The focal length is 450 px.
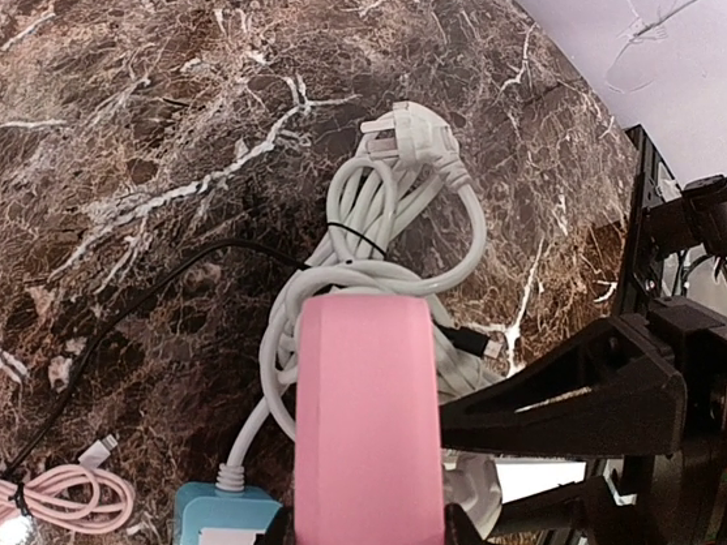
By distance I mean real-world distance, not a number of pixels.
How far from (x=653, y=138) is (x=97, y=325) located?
0.76m

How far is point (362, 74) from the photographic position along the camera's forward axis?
31.1 centimetres

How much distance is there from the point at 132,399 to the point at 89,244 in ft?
0.26

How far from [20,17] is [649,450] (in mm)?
369

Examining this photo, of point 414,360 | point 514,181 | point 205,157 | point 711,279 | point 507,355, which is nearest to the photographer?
point 414,360

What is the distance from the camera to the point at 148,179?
0.22m

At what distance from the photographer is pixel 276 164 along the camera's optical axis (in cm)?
25.7

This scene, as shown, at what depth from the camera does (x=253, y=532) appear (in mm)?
167

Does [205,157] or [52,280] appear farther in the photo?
[205,157]

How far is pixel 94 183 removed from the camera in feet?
0.66

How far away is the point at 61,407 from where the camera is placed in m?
0.17

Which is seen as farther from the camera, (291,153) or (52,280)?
(291,153)

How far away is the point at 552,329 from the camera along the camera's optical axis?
0.34m

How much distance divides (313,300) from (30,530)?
0.612 feet

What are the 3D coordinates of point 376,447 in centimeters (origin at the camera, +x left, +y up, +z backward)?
(-0.3, -3.5, -8.4)

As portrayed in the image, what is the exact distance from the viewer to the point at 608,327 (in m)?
0.13

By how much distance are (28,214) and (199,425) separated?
13.8 cm

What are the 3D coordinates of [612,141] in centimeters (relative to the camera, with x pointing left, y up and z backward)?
(-32.3, 17.3, -50.5)

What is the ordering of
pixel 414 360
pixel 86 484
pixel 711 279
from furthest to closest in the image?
pixel 711 279
pixel 86 484
pixel 414 360

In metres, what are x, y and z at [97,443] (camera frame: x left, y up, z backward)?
(0.122, -0.077, -0.169)

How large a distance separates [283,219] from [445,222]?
4.72 inches

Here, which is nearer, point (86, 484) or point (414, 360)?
point (414, 360)

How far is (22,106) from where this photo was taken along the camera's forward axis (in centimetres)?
18.7
